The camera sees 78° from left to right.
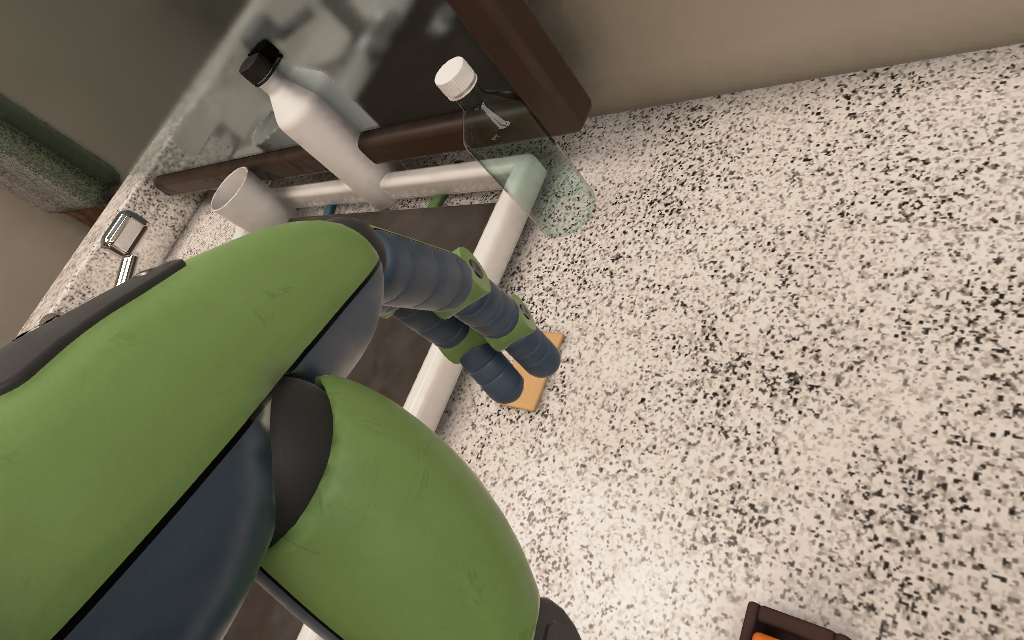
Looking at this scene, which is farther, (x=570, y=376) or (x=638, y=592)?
(x=570, y=376)

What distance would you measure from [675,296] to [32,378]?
0.453 m

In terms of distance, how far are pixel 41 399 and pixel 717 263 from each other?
18.17 inches

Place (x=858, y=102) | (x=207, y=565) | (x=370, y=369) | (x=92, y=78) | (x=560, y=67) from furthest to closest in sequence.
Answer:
(x=92, y=78) → (x=370, y=369) → (x=560, y=67) → (x=858, y=102) → (x=207, y=565)

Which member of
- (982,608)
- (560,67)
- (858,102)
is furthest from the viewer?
(560,67)

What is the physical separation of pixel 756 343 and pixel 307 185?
2.195ft

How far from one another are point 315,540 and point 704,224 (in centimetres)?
46.9

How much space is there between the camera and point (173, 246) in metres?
1.187

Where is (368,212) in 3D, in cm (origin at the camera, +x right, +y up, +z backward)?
(-17.9, 13.4, -79.5)

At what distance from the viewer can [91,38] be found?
2.522 feet

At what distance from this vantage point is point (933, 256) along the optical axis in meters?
0.386

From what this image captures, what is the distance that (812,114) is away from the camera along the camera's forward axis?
49.1 centimetres

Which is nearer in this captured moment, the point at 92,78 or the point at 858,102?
the point at 858,102

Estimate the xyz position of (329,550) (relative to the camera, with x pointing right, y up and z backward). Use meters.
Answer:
(-0.022, -0.028, -0.076)

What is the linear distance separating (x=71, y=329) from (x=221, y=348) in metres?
0.015

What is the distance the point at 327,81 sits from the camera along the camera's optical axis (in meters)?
0.659

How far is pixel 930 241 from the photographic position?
0.392 meters

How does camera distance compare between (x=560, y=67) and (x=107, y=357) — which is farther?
(x=560, y=67)

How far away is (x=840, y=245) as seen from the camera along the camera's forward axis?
42.5 cm

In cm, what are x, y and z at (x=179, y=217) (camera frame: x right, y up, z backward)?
(-62.0, 19.1, -118.9)

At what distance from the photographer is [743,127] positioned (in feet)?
1.724

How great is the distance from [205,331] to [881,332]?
0.401 metres

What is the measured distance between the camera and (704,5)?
19.11 inches
